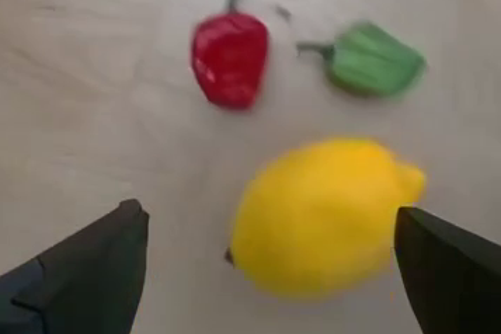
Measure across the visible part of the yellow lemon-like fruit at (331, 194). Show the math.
True size ≈ 6.0 cm
Edge pixels: (284, 296), (358, 137)
Size in the image = √((358 − 284)² + (296 − 137)²) = 175 px
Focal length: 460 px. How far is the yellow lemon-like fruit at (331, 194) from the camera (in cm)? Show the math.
Depth = focal length × true size / size in the image = 460 × 6.0 / 175 = 15.8 cm
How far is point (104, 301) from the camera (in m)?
0.076
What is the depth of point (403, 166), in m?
0.155
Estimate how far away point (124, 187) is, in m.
0.194
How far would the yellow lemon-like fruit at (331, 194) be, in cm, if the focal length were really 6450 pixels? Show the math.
Depth = focal length × true size / size in the image = 6450 × 6.0 / 175 = 221.1 cm
